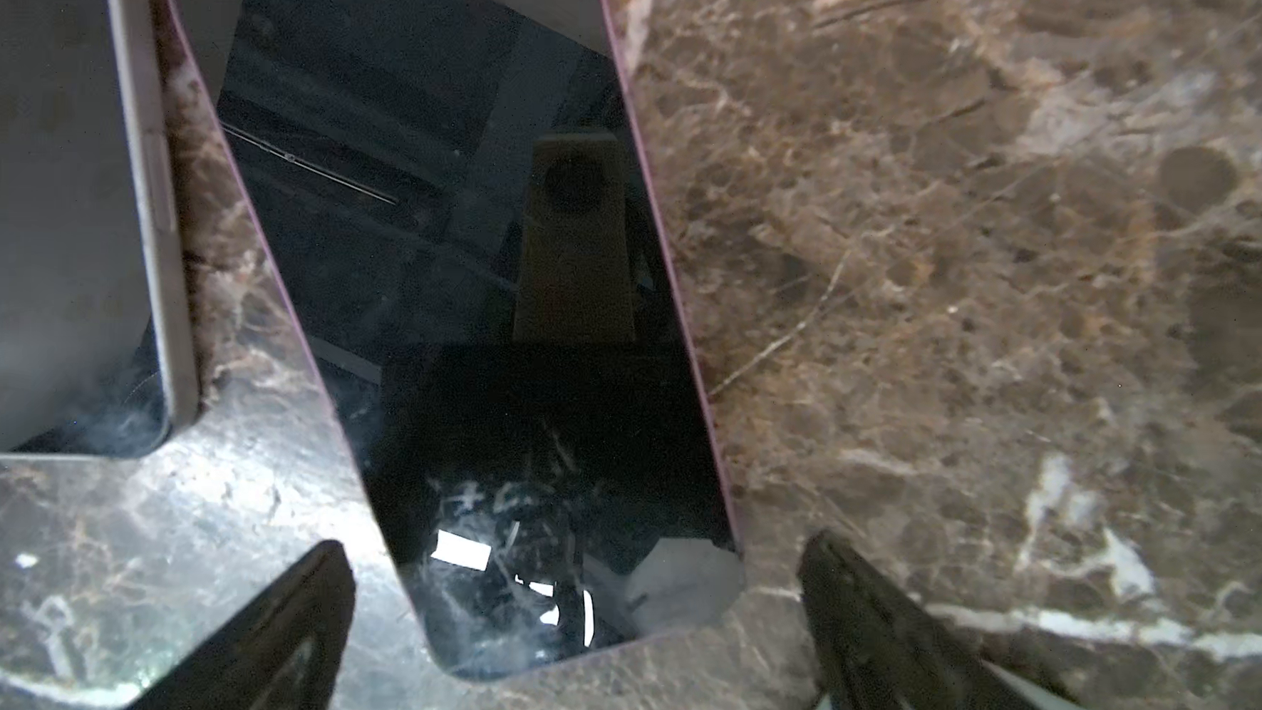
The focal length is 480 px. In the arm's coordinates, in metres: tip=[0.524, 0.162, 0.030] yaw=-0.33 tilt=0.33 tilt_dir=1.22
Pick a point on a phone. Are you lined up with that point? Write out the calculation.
Phone: at (390, 16)
Going straight down, the gripper lands at: (573, 526)
Gap right in the picture: about -0.034 m
Gap up in the picture: about 0.098 m
Picture right, in the arm's axes = (cos(yaw), sin(yaw)) = (cos(-0.33), sin(-0.33)) = (0.946, -0.324)
Picture up, in the arm's axes = (-sin(yaw), cos(yaw)) = (0.324, 0.946)
Move = gap right * picture right + gap up * picture up = -0.034 * (0.946, -0.324) + 0.098 * (0.324, 0.946) = (0.000, 0.104) m
Target = tip + move = (0.524, 0.162) + (0.000, 0.104) = (0.524, 0.266) m
Distance to move = sqrt(0.000^2 + 0.104^2) = 0.104 m
Lined up (within 0.02 m)? 0.104 >= 0.02, so no
